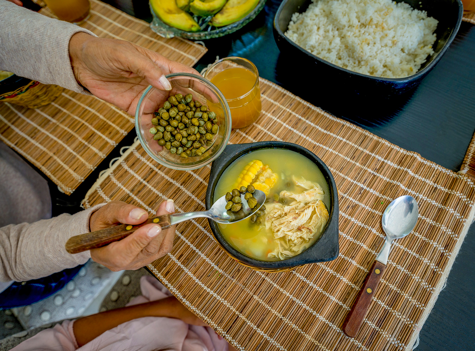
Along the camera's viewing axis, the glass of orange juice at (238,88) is 42.5 centimetres out.
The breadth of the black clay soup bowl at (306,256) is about 14.7 centimetres.
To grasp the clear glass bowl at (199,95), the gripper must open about 10.8 centimetres.
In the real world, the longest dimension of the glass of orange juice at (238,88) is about 9.4 centimetres.
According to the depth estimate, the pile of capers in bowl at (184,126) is 36.0 centimetres from the camera.
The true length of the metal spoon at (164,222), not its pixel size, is 19.2 centimetres.
